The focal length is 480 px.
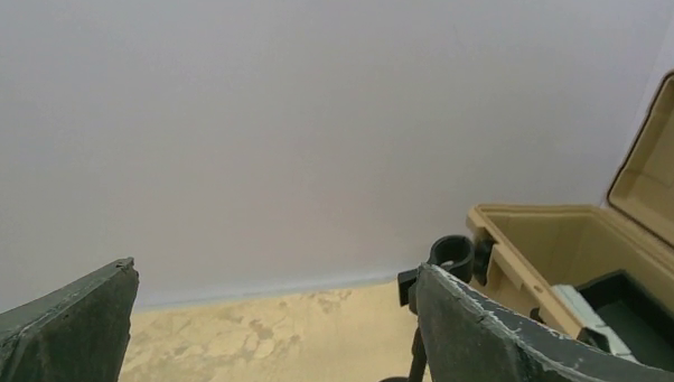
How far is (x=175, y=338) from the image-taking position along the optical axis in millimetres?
689

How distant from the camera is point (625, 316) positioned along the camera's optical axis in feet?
2.379

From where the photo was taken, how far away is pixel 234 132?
68.7 cm

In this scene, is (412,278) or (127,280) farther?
(412,278)

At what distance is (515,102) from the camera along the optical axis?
0.821 meters

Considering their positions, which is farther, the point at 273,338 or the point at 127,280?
the point at 273,338

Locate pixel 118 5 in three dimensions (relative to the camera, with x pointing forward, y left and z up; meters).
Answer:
(0.567, 0.268, 0.227)

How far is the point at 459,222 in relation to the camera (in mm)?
908

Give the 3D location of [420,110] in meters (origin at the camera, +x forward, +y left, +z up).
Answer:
(0.769, -0.129, 0.126)

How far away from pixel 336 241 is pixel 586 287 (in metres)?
0.389

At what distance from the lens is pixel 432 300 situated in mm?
130

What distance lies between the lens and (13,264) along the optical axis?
66.8cm

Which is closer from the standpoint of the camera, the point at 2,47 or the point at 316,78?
the point at 2,47

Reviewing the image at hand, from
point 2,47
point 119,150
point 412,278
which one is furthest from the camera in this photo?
point 119,150

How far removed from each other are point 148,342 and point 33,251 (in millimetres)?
215

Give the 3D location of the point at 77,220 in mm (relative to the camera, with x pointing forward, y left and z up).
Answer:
(669, 376, -42)

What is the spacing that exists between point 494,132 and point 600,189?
0.318m

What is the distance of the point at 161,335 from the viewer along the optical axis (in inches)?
27.26

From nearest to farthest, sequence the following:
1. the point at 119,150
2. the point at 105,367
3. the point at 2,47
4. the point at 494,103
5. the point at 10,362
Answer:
the point at 10,362 → the point at 105,367 → the point at 2,47 → the point at 119,150 → the point at 494,103

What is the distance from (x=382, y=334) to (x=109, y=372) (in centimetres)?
66.6

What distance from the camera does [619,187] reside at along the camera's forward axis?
32.28 inches

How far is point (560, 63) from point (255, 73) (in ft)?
1.656

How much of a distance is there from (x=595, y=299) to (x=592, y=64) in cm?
39.0
